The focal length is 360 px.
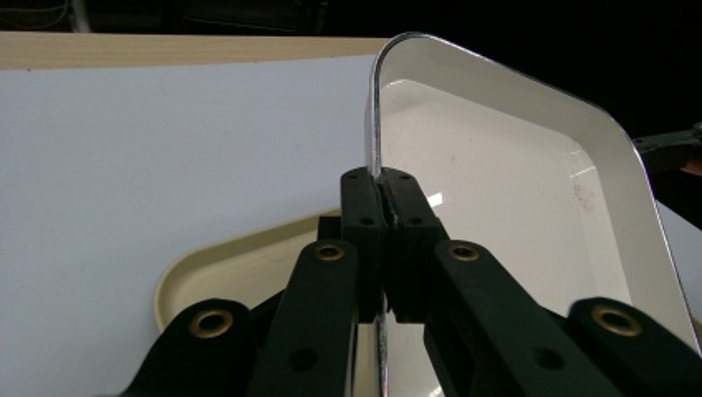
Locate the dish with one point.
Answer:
(514,191)

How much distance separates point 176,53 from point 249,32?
0.71 m

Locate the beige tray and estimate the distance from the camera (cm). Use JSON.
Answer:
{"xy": [239, 257], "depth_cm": 22.7}

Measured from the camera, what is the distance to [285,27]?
42.25 inches

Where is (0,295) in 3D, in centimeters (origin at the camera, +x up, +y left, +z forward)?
(-4.8, 17.3, 17.6)

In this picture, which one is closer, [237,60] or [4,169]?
[4,169]

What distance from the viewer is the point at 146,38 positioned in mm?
396

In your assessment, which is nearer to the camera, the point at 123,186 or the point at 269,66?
the point at 123,186

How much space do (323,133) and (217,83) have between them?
0.379 ft

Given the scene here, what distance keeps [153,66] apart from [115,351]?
0.27 meters

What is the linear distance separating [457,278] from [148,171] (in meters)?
0.26

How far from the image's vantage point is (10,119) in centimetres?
24.8

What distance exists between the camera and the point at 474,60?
17.4cm

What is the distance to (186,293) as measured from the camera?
0.20 m

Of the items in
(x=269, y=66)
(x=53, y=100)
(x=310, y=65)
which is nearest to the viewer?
(x=53, y=100)

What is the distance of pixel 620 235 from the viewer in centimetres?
18.1

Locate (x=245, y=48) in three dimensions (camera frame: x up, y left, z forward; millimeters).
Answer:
(187, 131, 444)

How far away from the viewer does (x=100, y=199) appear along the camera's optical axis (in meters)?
0.23

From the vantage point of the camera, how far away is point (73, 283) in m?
0.19
